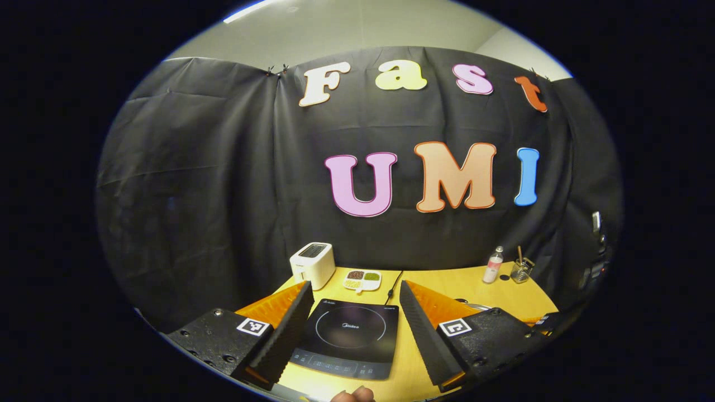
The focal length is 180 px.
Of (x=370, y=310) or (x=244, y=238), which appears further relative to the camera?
(x=244, y=238)

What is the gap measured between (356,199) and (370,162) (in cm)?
17.7

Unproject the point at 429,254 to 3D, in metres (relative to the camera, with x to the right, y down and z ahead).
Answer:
(0.309, 0.237, 0.692)

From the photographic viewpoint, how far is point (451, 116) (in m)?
0.56

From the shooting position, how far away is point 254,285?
0.66 meters

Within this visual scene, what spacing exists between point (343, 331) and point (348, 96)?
0.95m

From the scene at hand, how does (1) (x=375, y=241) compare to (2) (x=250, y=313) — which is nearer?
(2) (x=250, y=313)

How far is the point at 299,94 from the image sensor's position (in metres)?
0.69

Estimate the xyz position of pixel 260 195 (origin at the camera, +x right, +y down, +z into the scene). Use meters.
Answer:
(-0.441, -0.050, 0.733)

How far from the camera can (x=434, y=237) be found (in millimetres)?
674

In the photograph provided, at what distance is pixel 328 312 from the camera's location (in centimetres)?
41.9

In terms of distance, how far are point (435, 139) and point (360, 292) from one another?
0.71 metres

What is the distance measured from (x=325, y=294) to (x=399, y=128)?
0.76 meters

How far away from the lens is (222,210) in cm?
58.6

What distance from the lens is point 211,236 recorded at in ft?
1.76

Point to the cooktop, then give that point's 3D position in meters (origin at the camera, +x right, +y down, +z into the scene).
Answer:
(349,335), at (-0.018, 0.361, 0.326)

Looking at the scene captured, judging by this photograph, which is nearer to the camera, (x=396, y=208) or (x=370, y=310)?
(x=370, y=310)

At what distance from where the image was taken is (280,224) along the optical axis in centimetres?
80.2
